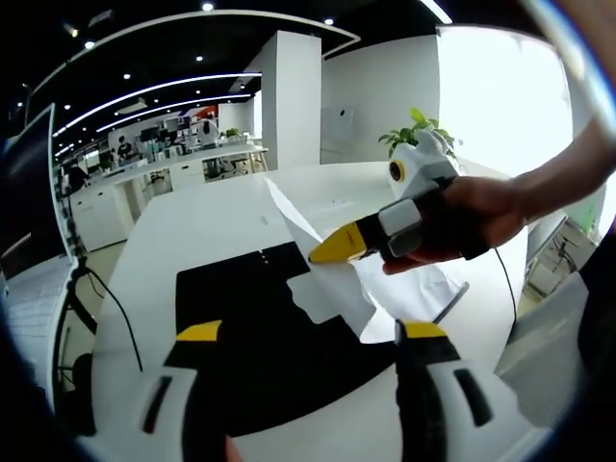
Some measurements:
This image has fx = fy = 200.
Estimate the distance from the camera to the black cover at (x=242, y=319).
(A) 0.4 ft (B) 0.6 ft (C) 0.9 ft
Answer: (C) 0.9 ft
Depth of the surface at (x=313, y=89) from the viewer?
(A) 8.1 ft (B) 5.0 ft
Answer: (A) 8.1 ft
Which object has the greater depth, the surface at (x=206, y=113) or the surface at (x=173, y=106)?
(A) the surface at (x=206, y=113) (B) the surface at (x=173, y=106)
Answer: (A) the surface at (x=206, y=113)
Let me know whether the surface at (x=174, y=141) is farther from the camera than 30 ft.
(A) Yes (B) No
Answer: (B) No
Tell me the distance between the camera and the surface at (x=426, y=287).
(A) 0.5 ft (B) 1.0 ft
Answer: (B) 1.0 ft
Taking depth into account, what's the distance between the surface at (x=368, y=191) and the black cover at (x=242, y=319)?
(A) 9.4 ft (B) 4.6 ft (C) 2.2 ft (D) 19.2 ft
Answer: (C) 2.2 ft
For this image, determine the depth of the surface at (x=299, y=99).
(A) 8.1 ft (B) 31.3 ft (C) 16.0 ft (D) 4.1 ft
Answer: (A) 8.1 ft
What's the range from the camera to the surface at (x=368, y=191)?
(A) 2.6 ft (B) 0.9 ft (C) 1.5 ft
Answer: (A) 2.6 ft
